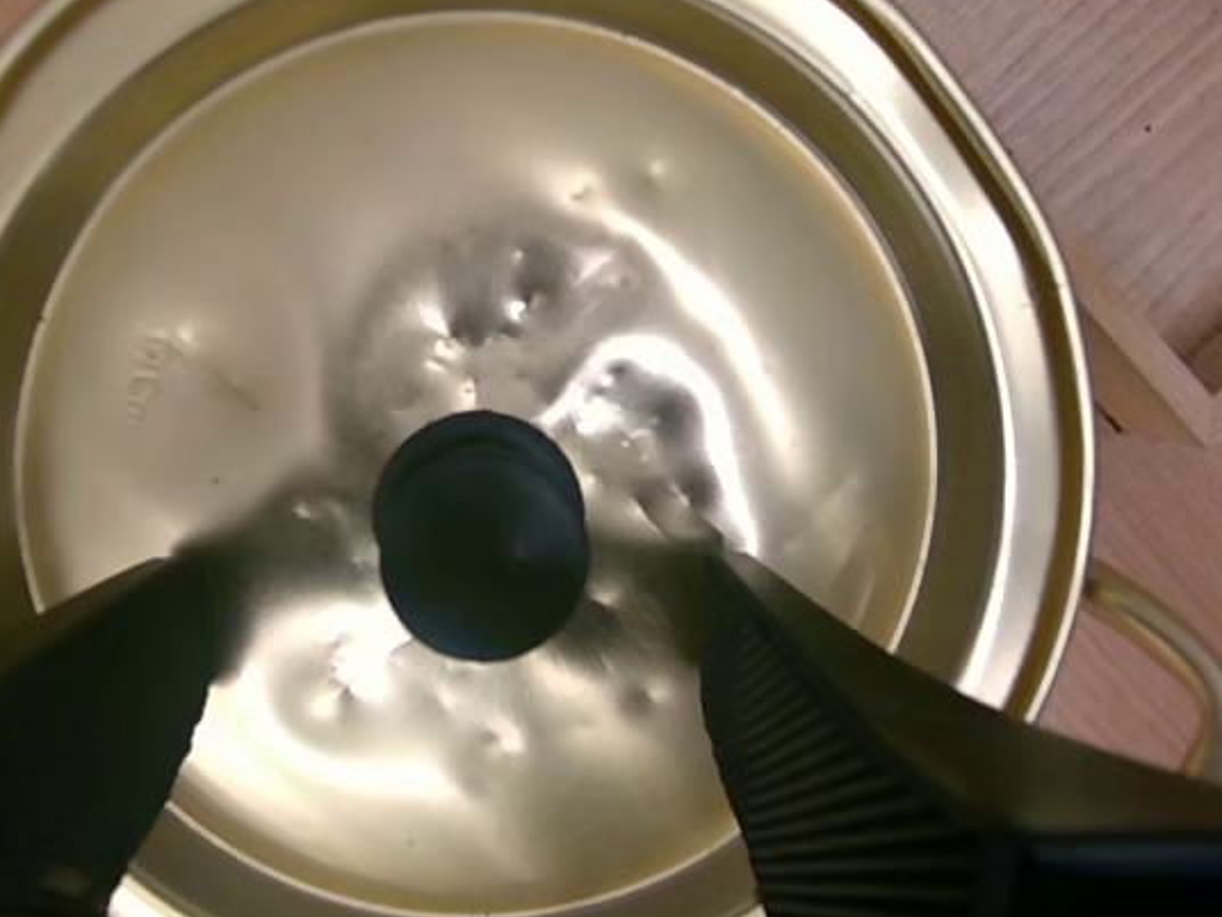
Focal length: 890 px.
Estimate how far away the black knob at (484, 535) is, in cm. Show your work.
Real span ≈ 2.3 cm
Endpoints: (378, 553), (585, 520)
Apparent span = √((585 - 378)² + (553 - 520)²) = 210 px
Distance = focal length · real span / apparent span = 890 · 2.3 / 210 = 9.7 cm
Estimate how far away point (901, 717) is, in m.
0.07
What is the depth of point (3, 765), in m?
0.08
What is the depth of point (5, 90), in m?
0.11
